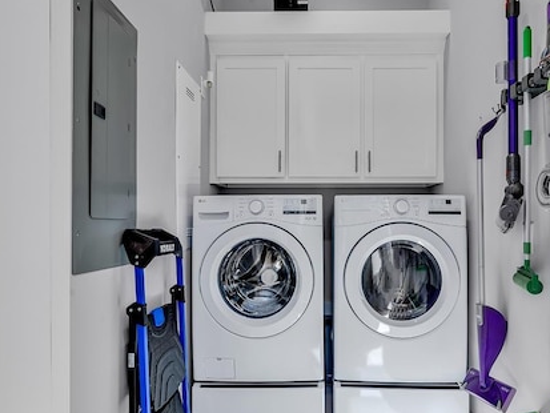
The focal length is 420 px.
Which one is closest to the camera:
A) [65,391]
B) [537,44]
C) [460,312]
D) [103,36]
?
[65,391]

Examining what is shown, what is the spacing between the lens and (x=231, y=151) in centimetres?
268

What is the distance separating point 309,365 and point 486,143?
1385 millimetres

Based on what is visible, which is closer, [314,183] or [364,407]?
[364,407]

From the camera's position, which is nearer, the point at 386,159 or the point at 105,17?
the point at 105,17

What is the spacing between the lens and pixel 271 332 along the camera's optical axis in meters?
2.03

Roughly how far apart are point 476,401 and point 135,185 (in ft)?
6.22

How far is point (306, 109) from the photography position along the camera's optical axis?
265 cm

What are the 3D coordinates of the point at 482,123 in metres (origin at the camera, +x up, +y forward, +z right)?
(0.40, 1.99, 1.01)

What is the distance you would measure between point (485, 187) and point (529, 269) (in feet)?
1.93

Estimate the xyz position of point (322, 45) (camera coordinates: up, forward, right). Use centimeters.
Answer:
(99, 263, 30)

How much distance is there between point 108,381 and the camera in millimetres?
1282

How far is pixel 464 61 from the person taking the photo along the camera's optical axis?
224 centimetres

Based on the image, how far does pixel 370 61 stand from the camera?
2616 millimetres

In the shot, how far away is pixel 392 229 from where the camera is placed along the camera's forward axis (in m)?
2.03

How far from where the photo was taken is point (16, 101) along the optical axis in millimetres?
628

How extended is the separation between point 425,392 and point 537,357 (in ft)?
2.16

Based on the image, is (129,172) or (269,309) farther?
(269,309)

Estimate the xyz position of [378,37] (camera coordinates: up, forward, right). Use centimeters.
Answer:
(102, 257, 64)

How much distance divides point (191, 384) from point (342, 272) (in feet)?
3.18

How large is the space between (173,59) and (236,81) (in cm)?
76

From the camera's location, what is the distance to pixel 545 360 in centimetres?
142

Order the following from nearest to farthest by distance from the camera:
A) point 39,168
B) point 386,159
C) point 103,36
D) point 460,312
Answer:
point 39,168, point 103,36, point 460,312, point 386,159
